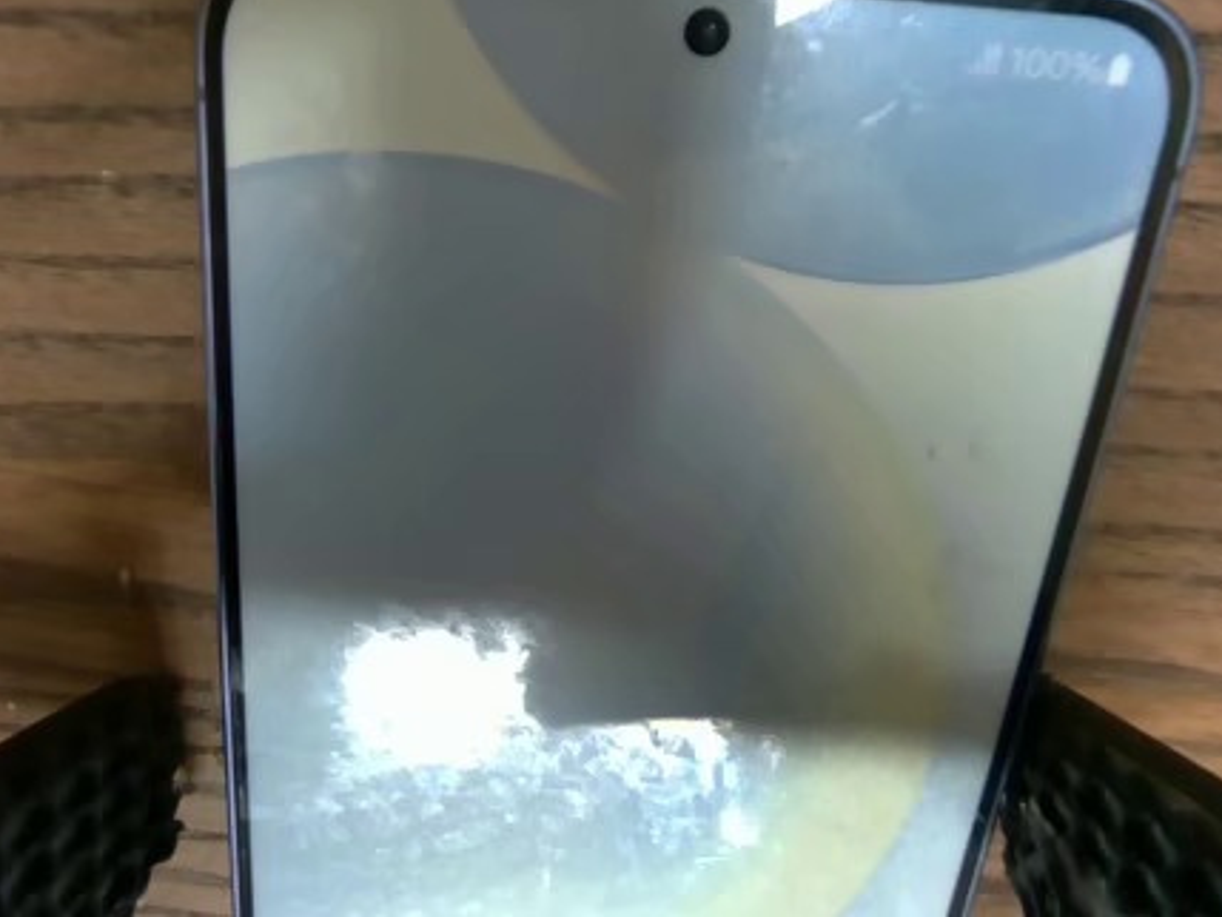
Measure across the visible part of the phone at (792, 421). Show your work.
Physical size ≈ 7.7 cm
Edges: (212, 421), (1106, 421)
Size in the image = 1106 - 212 = 894 px
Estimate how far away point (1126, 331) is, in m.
0.076
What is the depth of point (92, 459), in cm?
8.8
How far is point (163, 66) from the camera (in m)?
0.076
